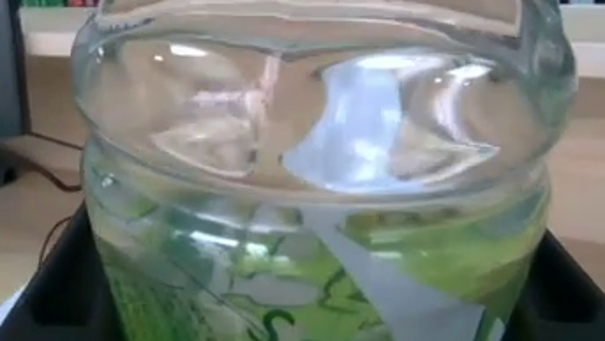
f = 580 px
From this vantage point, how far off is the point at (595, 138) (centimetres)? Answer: Roughly 45.6cm
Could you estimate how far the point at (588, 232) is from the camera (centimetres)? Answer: Roughly 48.4cm
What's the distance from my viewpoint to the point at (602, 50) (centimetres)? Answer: Roughly 32.8cm
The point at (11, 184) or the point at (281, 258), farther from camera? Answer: The point at (11, 184)
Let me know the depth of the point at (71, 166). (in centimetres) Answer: Roughly 60.1cm
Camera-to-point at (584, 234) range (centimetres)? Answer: Roughly 48.5cm
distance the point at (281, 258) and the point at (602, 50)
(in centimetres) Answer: Roughly 31.5cm
